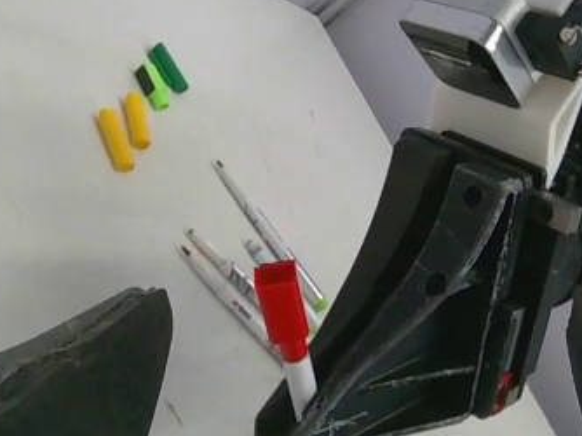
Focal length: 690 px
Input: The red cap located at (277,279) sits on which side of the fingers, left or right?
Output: left
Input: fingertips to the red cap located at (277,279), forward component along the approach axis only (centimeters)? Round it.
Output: 4 cm
